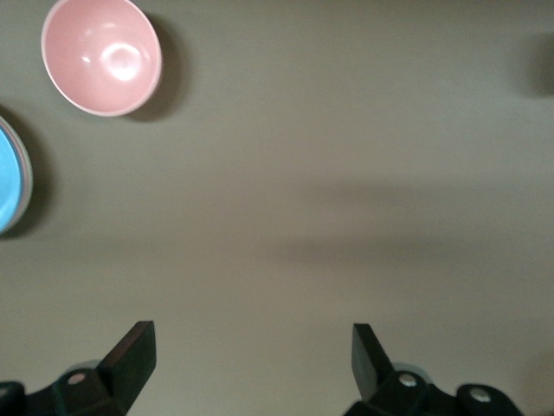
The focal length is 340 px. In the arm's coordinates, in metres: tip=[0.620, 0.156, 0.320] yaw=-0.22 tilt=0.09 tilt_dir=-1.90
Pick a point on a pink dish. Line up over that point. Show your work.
Pink dish: pixel (99, 43)
Where the gripper would land: (271, 206)
Error right in the image ≈ -0.216 m
Error up in the image ≈ 0.215 m
Image right, in the arm's axes = (cos(yaw), sin(yaw)) = (cos(-0.22), sin(-0.22)) = (0.976, -0.218)
Image up, in the arm's axes = (-sin(yaw), cos(yaw)) = (0.218, 0.976)
Move = error right × image right + error up × image up = -0.216 × (0.976, -0.218) + 0.215 × (0.218, 0.976) = (-0.164, 0.257) m
New position = tip + move = (0.620, 0.156) + (-0.164, 0.257) = (0.456, 0.413) m
Length of the move = √((-0.164)² + 0.257²) = 0.305 m
Lined up to begin with (within 0.02 m)? 0.305 ≥ 0.02, so no
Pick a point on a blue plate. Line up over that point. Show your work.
Blue plate: pixel (16, 173)
Where the gripper would land: (271, 206)
Error right in the image ≈ -0.332 m
Error up in the image ≈ 0.054 m
Image right, in the arm's axes = (cos(yaw), sin(yaw)) = (cos(-0.22), sin(-0.22)) = (0.976, -0.218)
Image up, in the arm's axes = (-sin(yaw), cos(yaw)) = (0.218, 0.976)
Move = error right × image right + error up × image up = -0.332 × (0.976, -0.218) + 0.054 × (0.218, 0.976) = (-0.312, 0.125) m
New position = tip + move = (0.620, 0.156) + (-0.312, 0.125) = (0.308, 0.281) m
Length of the move = √((-0.312)² + 0.125²) = 0.336 m
Lined up to begin with (within 0.02 m)? 0.336 ≥ 0.02, so no
